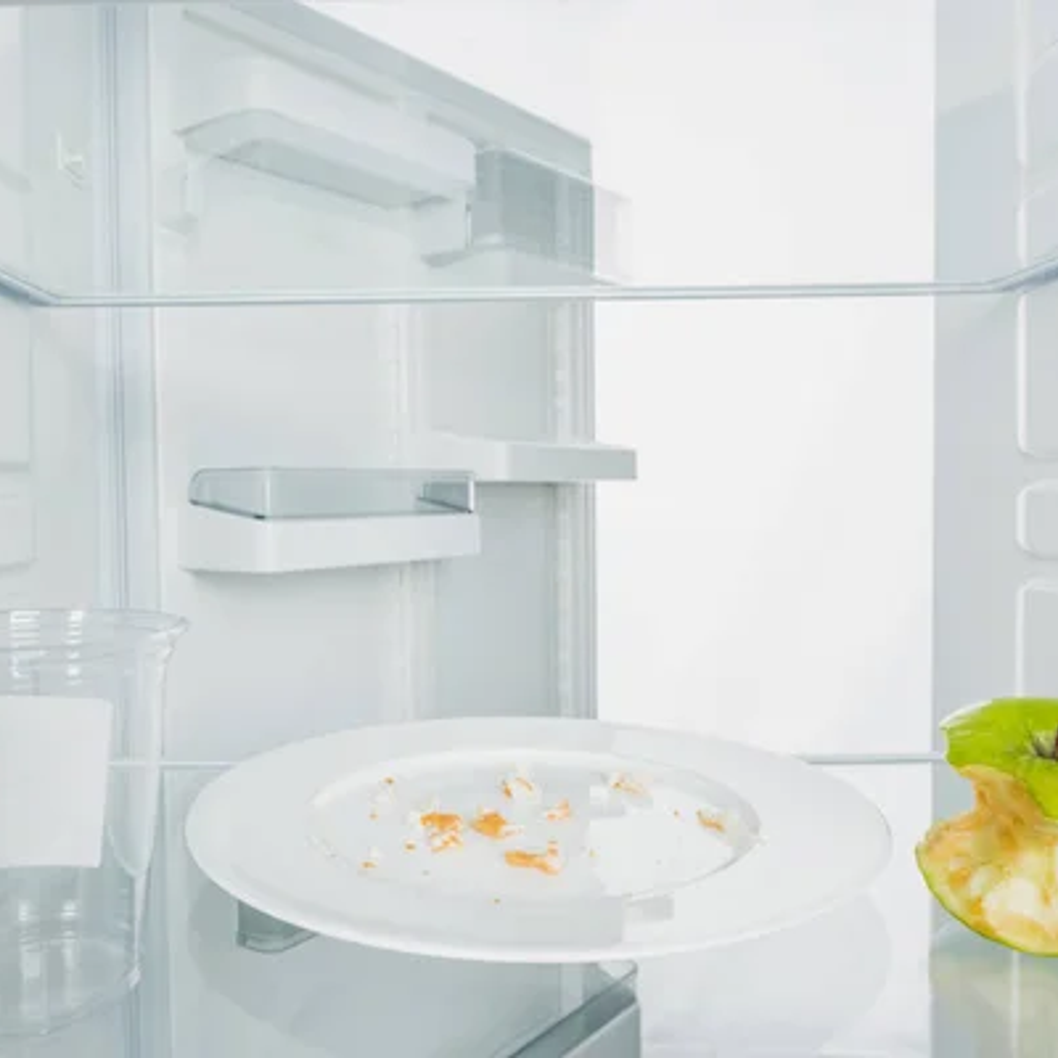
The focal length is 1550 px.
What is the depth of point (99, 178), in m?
0.820
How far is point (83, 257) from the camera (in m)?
0.812
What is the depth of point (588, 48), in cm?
77.7
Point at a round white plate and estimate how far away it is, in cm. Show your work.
Position in the image: (527, 847)
Opposite edges: (189, 831), (887, 847)
Size in the image = √((887 - 189)² + (847 - 831)²) = 698 px
Real size ≈ 25.0 cm
Depth = focal length · real size / size in the image = 1550 · 25.0 / 698 = 55.5 cm
